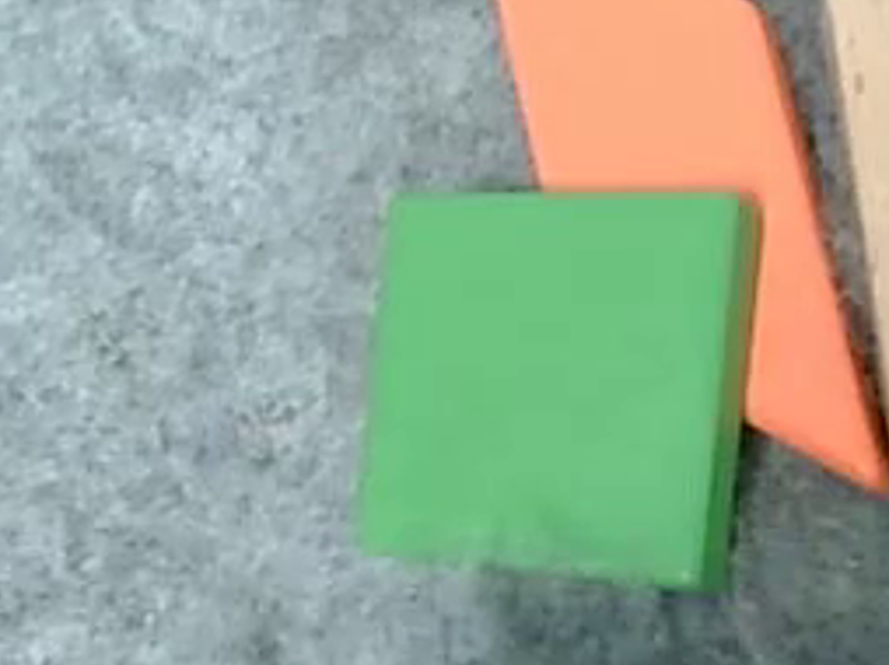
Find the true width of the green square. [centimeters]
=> 3.4cm
